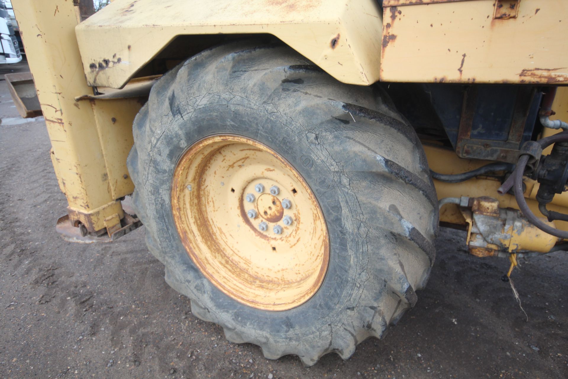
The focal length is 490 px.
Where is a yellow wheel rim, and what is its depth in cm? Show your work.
Pixel: (250, 222)
Edge pixels: (193, 145), (304, 300)
Span in pixels = sqrt((304 - 193)^2 + (300 - 145)^2) = 191 px
Physical span: about 79.5 cm
Distance = focal length * physical span / span in pixels = 490 * 79.5 / 191 = 204.0 cm
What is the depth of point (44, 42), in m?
2.020
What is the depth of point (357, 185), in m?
1.568
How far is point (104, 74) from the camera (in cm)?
199.1
